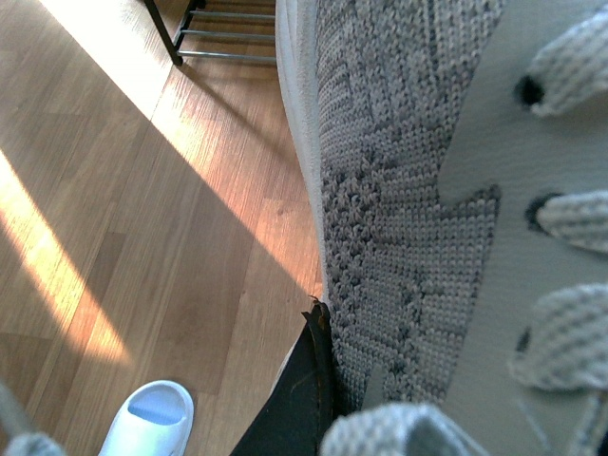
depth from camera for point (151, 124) 0.696 m
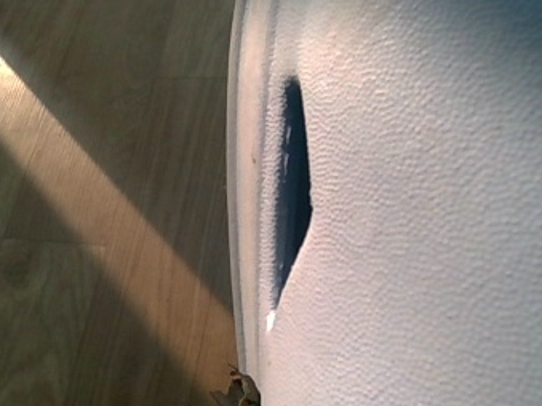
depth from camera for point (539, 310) 0.058 m
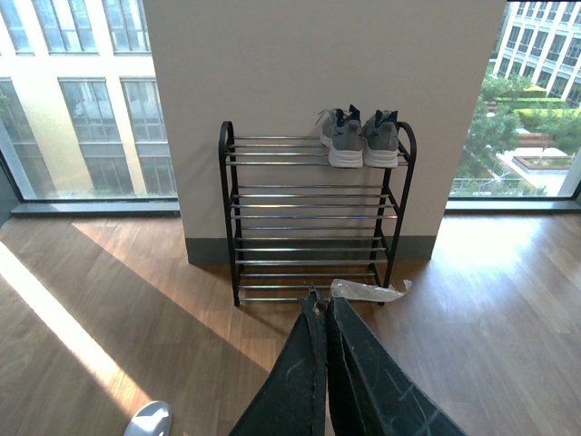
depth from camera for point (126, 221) 1.438 m
